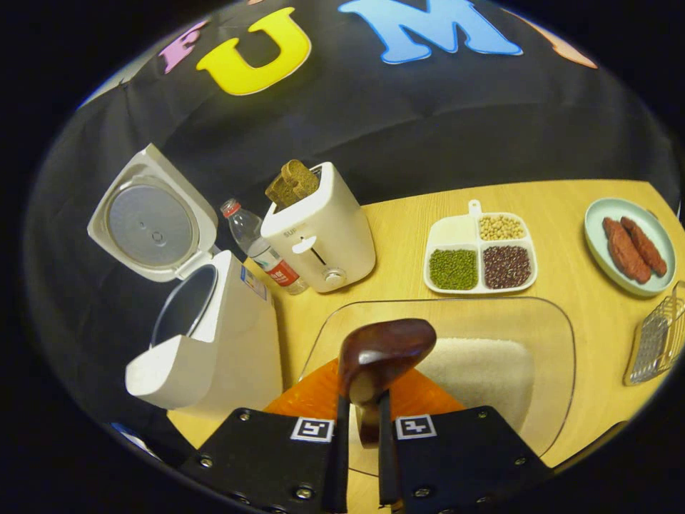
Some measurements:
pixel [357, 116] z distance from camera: 418 mm
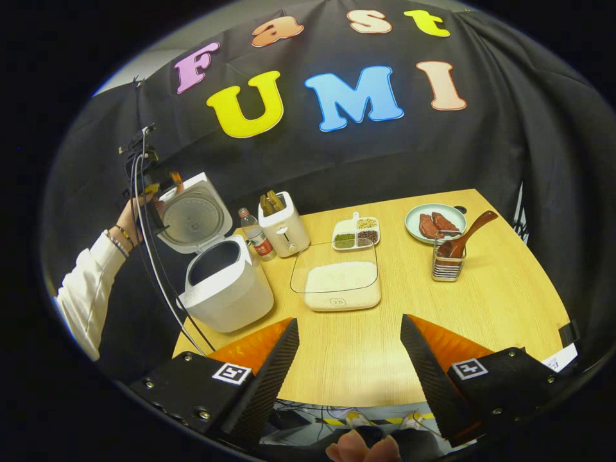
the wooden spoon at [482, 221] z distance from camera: 310 mm
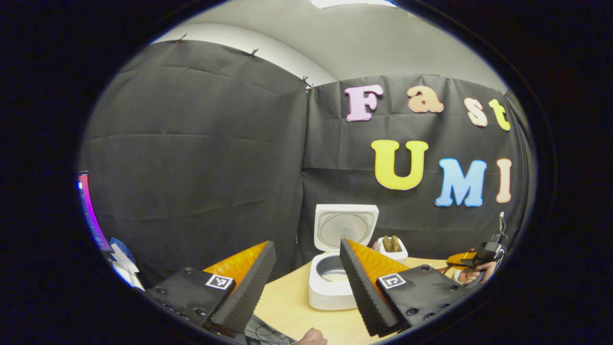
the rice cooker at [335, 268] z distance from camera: 584 mm
